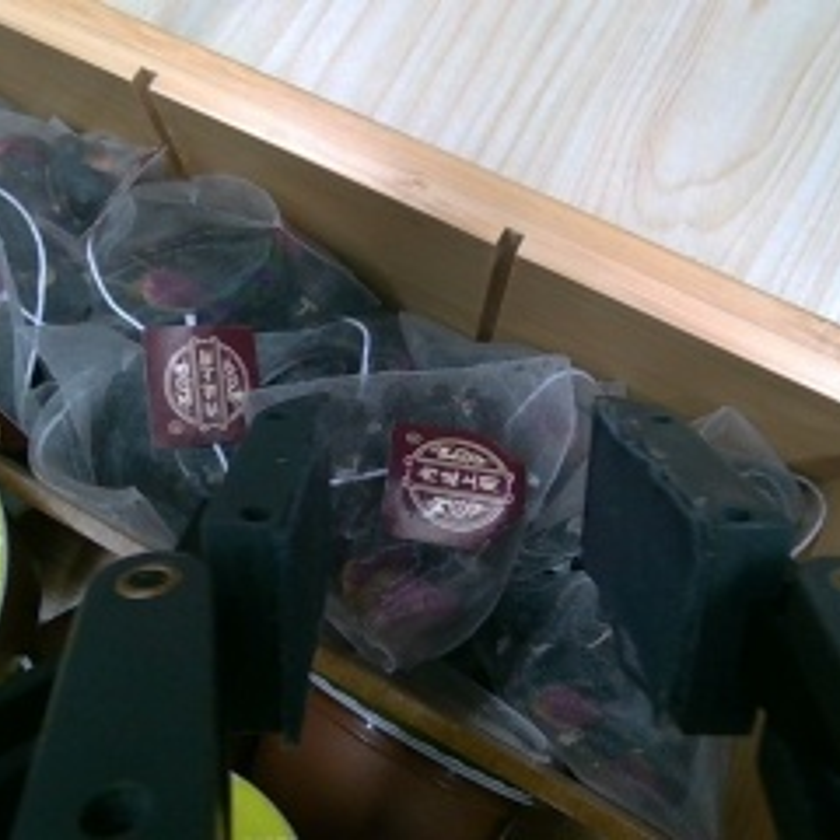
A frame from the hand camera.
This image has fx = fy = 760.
Jaw opening for the dark red tag at column 456, row 481? Round it. About 2 cm
